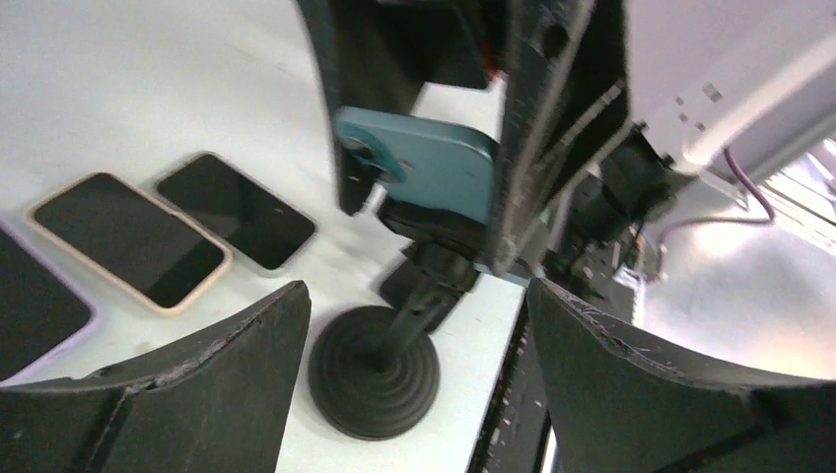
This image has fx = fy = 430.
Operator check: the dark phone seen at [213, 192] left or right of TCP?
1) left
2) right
1
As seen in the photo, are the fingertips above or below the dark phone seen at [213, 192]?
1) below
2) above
1
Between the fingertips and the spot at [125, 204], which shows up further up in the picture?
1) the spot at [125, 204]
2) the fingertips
1
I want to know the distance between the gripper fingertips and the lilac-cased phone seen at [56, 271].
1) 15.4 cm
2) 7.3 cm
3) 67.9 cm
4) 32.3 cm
4
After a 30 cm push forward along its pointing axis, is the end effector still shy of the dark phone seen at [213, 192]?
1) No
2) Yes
1
